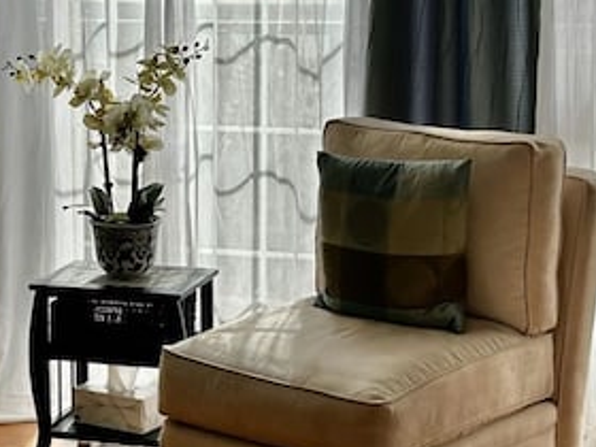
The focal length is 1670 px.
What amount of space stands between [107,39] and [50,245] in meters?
0.65

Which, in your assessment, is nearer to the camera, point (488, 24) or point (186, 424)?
point (186, 424)

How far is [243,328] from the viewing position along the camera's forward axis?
4.05 m

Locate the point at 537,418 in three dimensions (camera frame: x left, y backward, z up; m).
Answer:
(-0.58, -4.14, -0.48)

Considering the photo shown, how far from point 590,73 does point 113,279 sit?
1.41 meters

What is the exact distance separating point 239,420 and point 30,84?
127 cm

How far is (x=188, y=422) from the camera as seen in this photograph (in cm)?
391

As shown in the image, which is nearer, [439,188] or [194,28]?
[439,188]

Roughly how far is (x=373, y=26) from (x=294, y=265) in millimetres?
751

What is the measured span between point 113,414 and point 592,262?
4.41 feet

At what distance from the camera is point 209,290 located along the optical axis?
459 centimetres

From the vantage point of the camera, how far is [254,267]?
196 inches

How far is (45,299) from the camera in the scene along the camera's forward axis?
14.8ft

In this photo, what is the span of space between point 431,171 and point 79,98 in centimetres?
102

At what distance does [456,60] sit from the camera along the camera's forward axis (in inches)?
185

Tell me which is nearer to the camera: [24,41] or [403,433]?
[403,433]

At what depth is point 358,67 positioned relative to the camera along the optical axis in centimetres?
478

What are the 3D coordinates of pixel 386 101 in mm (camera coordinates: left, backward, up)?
(-248, -4741, 345)

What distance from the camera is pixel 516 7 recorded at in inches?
182

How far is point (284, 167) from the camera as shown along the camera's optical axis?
4.92 metres

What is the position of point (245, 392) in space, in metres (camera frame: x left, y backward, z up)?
(0.12, -3.77, -0.38)
